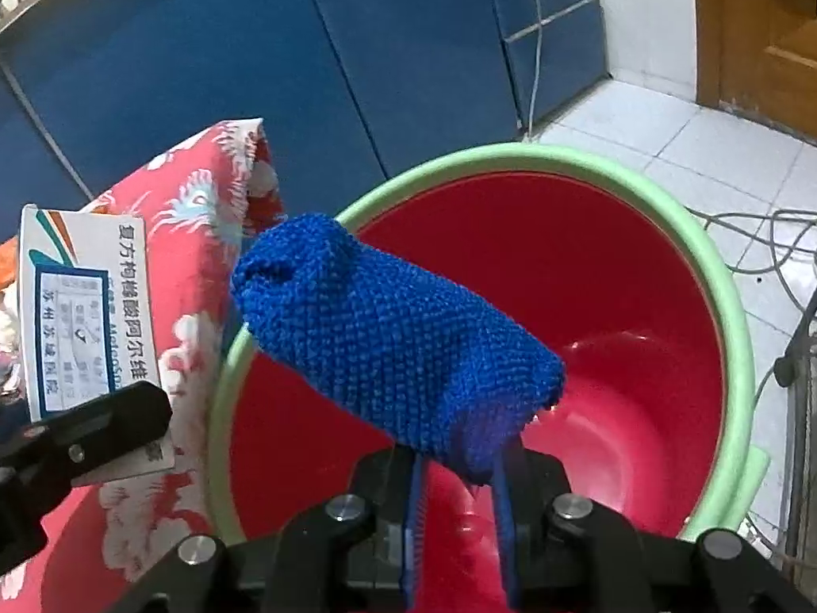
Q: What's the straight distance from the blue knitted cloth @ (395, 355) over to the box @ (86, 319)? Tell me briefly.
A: About 11.4 cm.
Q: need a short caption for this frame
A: Gripper holding blue cloth over a tub
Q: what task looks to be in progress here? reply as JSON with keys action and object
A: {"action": "holding over or moving to/from a tub", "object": "blue textured cloth"}
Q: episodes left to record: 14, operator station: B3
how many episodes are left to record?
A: 14 episodes
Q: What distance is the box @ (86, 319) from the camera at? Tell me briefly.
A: Around 12.3 cm.
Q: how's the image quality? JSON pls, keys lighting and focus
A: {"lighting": "indoor, adequate", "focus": "slightly soft but objects are recognizable"}
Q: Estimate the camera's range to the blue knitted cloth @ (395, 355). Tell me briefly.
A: About 8.9 cm from the camera.
